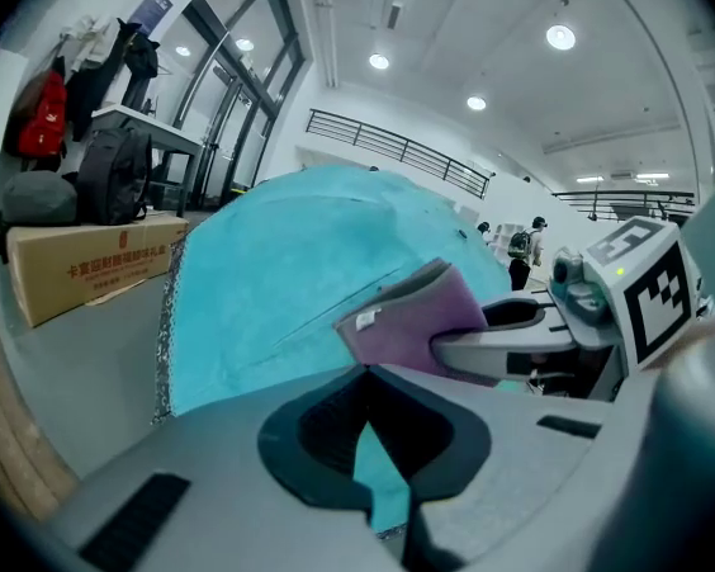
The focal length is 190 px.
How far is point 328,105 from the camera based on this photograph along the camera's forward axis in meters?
4.480

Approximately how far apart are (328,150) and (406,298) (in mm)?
6307

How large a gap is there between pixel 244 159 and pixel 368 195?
4690 mm

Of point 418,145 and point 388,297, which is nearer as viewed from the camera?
point 388,297

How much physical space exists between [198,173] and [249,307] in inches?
145.96

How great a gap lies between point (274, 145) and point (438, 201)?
5.128 metres

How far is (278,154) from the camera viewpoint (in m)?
4.040

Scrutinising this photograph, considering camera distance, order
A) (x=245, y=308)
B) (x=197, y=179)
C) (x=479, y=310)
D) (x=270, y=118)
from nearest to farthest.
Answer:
(x=479, y=310) < (x=245, y=308) < (x=197, y=179) < (x=270, y=118)

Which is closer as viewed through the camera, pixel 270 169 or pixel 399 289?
pixel 399 289

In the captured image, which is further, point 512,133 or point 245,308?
point 512,133

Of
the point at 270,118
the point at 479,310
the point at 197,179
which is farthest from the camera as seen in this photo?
the point at 270,118

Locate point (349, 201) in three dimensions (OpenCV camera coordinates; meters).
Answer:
(-0.012, -0.121, 0.257)

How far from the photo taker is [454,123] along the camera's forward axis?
4.649m

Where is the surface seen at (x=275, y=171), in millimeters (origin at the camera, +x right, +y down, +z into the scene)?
(-2176, -2962, 4315)

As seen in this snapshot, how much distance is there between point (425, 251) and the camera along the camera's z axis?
249 millimetres

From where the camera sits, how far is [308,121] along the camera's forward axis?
4626 millimetres

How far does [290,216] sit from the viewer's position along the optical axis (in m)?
0.245

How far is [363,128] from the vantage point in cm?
476.9

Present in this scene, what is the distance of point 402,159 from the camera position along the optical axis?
5.061 m

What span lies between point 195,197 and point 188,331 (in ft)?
12.211

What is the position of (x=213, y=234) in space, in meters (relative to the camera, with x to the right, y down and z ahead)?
(-0.243, -0.083, 0.272)

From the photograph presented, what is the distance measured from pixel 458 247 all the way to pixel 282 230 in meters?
0.274

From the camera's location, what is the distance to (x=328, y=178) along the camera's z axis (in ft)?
1.035
